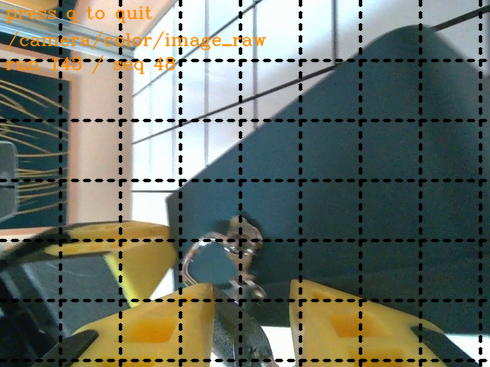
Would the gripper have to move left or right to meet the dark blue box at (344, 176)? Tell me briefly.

The answer is right.

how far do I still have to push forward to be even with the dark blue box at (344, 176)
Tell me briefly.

That'd be 0.4in.

